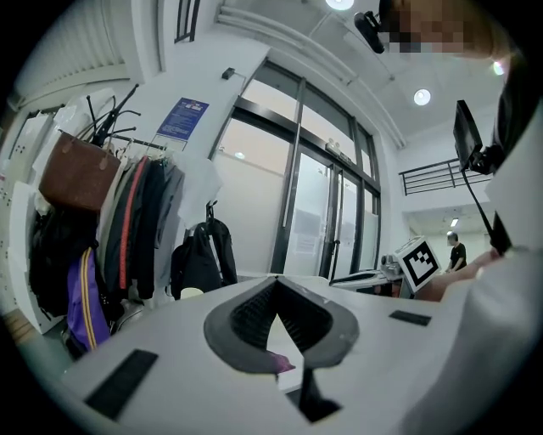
At what distance from the camera does the spot at pixel (265, 136) appear? -> 1.54 m
At what distance from the camera does the spot at pixel (198, 170) appear? -> 0.73 m
At what distance from the camera does the spot at pixel (317, 130) appear? -> 1.97 m
At what distance from the camera does the spot at pixel (264, 129) appear? -> 1.53 m
At what distance from the camera does the spot at pixel (380, 176) appear? -> 2.71 m
